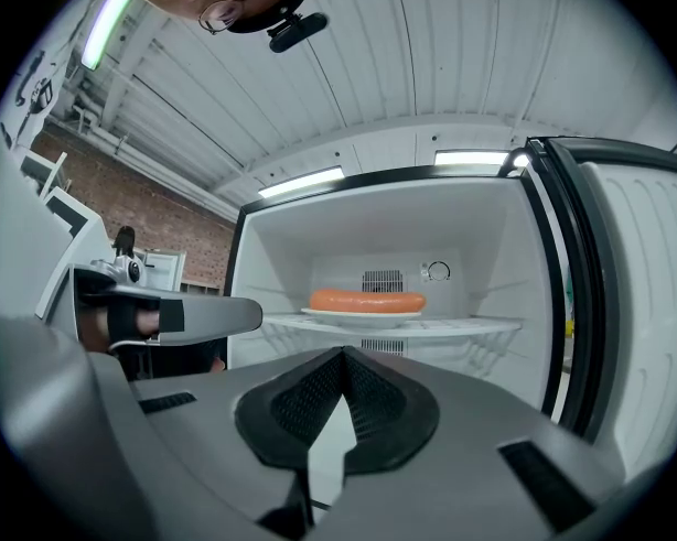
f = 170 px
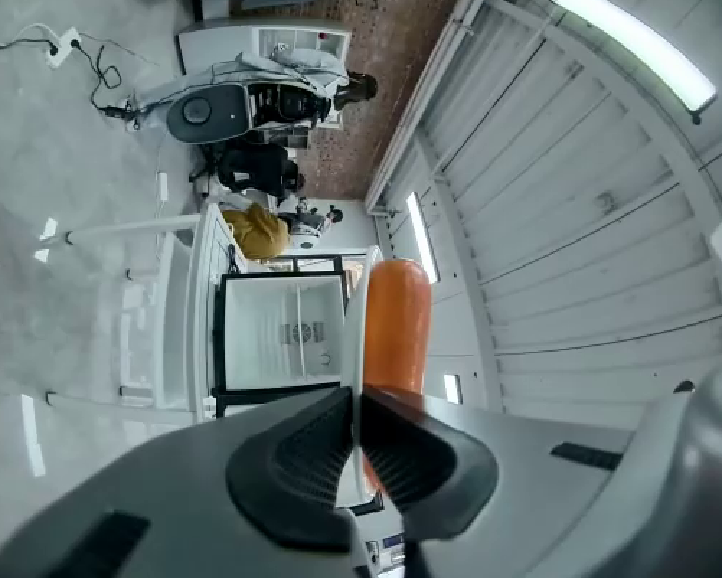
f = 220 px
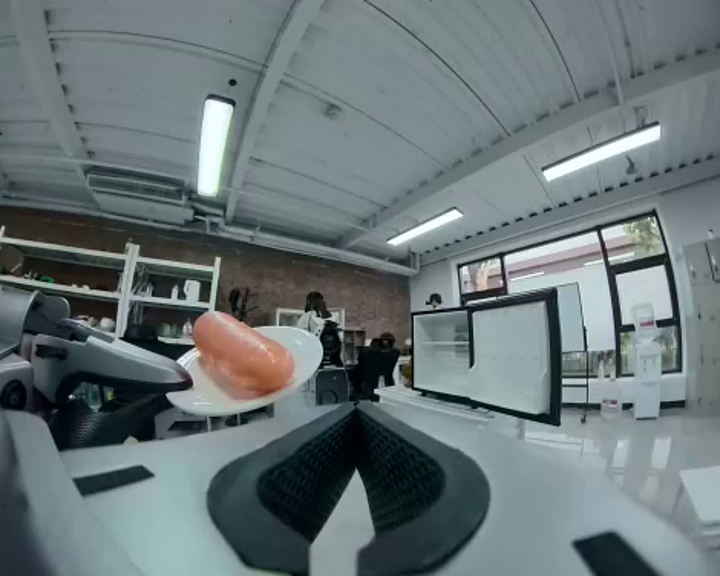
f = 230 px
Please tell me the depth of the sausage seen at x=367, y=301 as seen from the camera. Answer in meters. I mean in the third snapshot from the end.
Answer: 0.21
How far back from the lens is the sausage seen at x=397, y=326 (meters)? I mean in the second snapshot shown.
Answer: 0.11
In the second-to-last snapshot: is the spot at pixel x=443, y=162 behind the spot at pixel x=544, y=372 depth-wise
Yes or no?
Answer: Yes.
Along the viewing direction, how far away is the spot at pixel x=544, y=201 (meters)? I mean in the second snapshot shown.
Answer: 1.39
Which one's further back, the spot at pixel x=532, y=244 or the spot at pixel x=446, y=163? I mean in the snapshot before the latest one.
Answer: spot at pixel x=446, y=163
